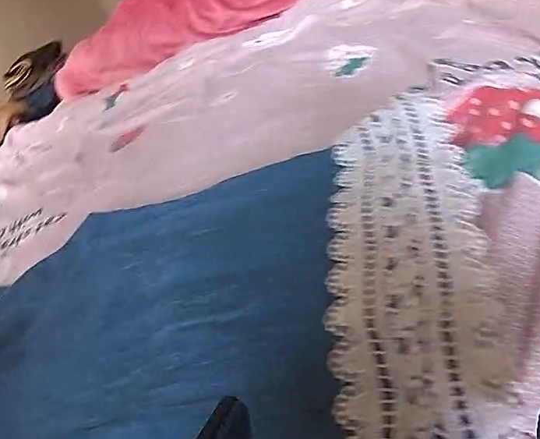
| measured depth of the surface at x=118, y=64 | 98.9 cm |
| d(the surface at x=188, y=437, the surface at x=445, y=206) | 14.8 cm |
| depth to the surface at x=277, y=60 | 56.8 cm |
| depth of the surface at x=188, y=437 | 18.0 cm |
